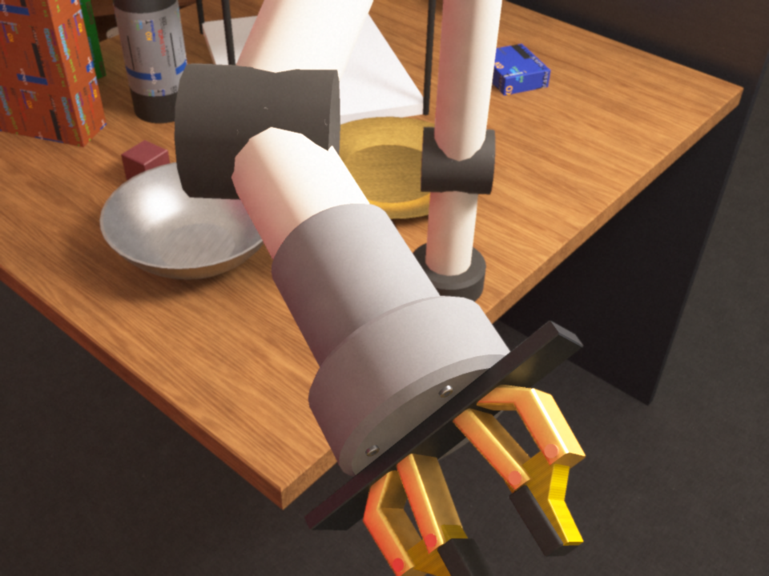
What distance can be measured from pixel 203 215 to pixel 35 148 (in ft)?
0.874

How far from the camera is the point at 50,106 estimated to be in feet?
3.510

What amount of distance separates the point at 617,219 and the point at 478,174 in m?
0.812

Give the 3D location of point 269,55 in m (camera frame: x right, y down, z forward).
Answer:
(-0.050, -0.100, 0.383)

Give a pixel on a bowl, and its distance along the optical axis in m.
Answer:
[176, 227], 0.980 m

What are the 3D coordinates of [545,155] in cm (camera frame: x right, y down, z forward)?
(20.0, -16.5, 110.6)

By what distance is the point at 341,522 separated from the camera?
33.0 cm

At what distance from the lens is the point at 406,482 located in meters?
0.307

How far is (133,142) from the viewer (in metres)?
1.111

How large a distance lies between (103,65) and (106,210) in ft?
1.256

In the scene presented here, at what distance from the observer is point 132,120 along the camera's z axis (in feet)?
3.766

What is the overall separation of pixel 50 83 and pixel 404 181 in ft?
1.425

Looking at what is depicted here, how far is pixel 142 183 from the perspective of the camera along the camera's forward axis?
0.970 metres

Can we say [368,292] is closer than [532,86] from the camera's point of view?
Yes

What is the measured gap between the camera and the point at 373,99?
1166mm

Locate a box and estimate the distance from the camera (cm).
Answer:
[518, 70], 120.9 cm

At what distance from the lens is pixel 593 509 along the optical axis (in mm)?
1546

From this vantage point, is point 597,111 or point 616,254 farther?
point 616,254
